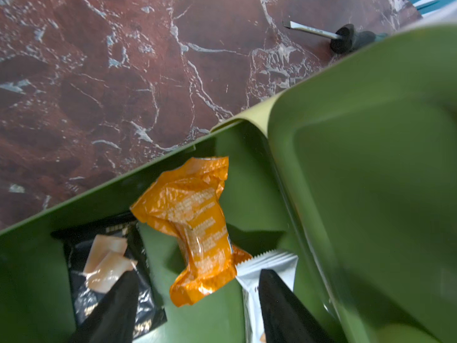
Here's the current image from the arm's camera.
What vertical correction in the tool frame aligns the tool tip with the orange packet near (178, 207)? Up: 0.3cm.
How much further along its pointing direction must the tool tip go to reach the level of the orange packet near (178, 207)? Approximately 4.3cm.
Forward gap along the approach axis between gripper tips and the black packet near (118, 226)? Approximately 3.2cm.
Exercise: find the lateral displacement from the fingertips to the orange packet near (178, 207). Left: 1.2cm.
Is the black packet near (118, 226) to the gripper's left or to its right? Left.
